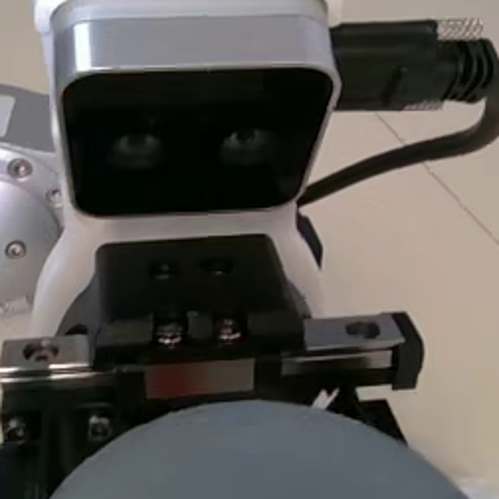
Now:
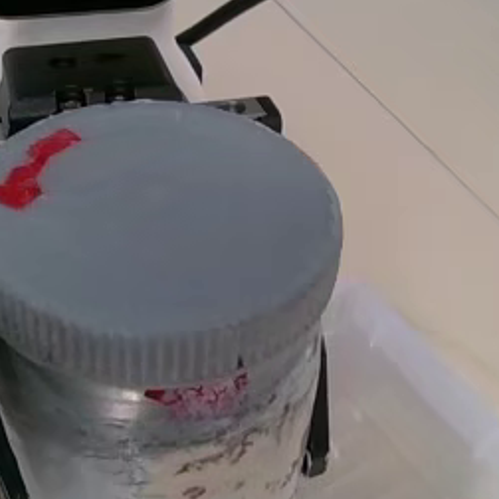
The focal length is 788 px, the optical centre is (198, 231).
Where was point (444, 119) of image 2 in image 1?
out of view
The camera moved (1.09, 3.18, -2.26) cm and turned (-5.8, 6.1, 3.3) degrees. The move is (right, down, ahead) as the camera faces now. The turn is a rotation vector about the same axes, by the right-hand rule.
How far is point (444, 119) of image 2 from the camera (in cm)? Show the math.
In image 1: out of view, so can't triangulate
Depth ≈ 46.6 cm
